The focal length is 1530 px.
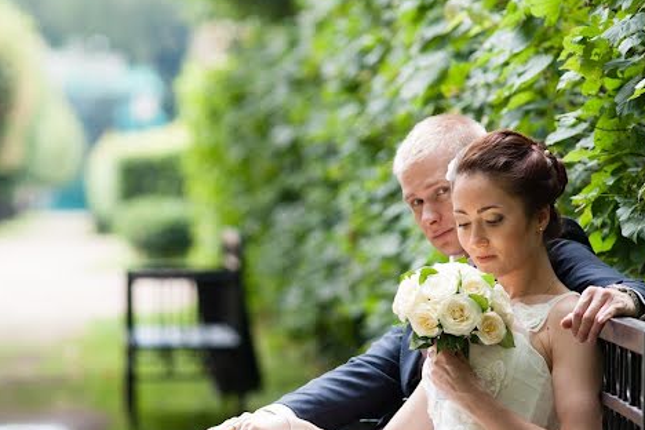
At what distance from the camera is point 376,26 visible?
22.6 ft

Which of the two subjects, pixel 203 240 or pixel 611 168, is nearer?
pixel 611 168

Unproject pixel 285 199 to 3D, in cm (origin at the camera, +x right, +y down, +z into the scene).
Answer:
(-28, -12, 1186)

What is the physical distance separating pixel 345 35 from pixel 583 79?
335 cm

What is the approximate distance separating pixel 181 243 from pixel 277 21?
490 inches

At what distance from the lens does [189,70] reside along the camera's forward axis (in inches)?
764

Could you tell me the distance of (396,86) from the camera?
559cm

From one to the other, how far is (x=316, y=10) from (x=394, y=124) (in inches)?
95.4

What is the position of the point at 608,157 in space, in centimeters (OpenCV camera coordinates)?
(70, -14, 382)

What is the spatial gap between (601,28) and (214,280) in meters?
6.57

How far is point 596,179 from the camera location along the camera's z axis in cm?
383

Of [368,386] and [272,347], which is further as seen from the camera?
[272,347]

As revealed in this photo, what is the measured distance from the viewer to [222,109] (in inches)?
586

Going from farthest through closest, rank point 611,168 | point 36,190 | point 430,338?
point 36,190 → point 611,168 → point 430,338

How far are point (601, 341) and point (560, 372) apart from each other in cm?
11

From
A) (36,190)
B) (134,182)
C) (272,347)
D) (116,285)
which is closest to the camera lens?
(272,347)

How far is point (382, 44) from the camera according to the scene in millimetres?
6559

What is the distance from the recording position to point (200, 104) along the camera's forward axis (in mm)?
16445

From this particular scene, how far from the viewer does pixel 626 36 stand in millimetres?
3618

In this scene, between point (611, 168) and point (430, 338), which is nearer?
point (430, 338)

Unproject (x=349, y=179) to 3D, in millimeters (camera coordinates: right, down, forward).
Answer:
(133, -175, 7666)

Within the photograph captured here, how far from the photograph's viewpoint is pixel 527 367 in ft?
10.8

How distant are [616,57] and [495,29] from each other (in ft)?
3.68
